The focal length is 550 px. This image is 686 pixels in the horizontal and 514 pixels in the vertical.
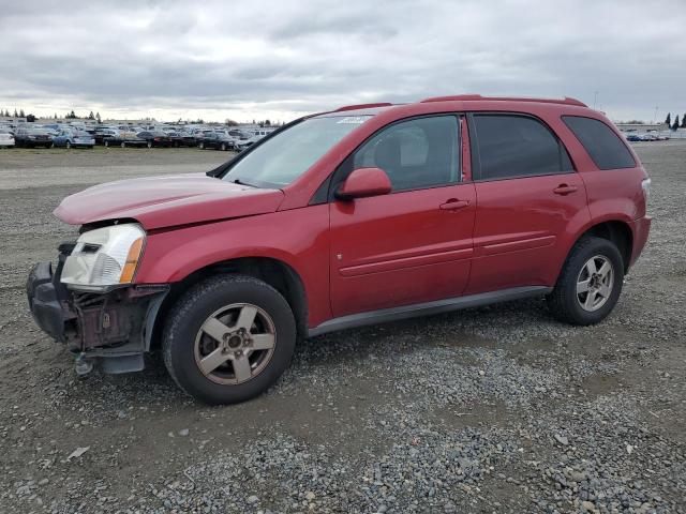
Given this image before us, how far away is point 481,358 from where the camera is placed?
12.8ft

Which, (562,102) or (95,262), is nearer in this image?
(95,262)

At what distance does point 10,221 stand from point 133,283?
296 inches

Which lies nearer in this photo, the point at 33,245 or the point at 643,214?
the point at 643,214

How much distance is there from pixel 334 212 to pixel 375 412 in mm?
1217

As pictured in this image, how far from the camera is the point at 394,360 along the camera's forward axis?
387 cm

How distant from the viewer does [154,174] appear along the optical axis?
18.2 metres

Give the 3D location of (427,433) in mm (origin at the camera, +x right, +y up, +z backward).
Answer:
(457, -957, -2996)

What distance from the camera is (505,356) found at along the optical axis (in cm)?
397

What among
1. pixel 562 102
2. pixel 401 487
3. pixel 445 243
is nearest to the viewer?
pixel 401 487

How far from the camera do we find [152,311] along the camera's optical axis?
3033mm

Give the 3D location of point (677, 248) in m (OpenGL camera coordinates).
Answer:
(4.51, 0.11, -7.43)

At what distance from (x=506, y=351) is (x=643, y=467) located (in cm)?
140

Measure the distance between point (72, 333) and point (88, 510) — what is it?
3.19 ft

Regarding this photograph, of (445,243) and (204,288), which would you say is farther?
(445,243)

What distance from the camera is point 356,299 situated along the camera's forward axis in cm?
358

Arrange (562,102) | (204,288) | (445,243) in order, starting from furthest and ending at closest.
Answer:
(562,102)
(445,243)
(204,288)

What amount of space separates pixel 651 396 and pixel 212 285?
2752 millimetres

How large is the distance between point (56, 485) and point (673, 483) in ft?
9.47

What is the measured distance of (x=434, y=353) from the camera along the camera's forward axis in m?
3.97

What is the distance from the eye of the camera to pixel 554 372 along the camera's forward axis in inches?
147

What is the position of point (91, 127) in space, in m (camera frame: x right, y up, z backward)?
(-24.57, 12.63, -53.97)

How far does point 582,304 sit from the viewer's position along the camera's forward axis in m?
4.52
